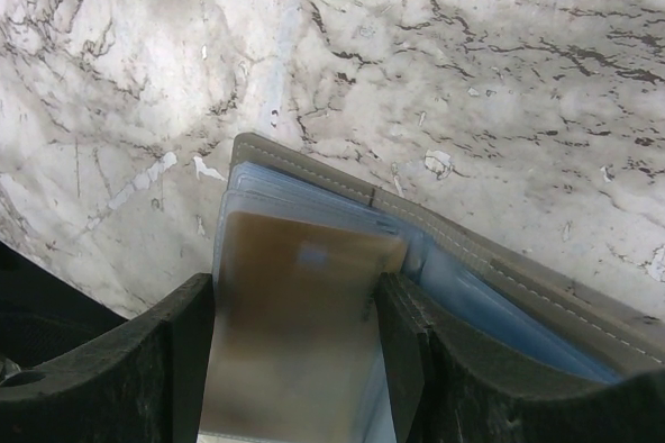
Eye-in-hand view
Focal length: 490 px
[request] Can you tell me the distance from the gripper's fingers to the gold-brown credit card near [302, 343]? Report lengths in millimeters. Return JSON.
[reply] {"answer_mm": 22}
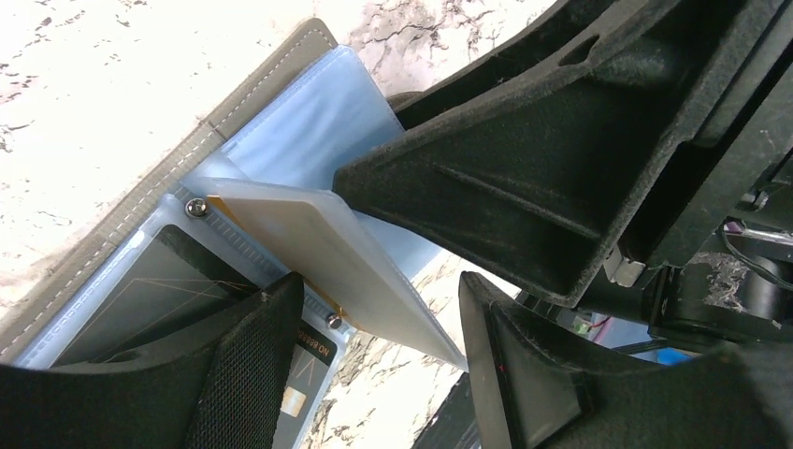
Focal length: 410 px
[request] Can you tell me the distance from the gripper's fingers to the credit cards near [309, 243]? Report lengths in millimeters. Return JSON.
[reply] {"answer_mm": 42}
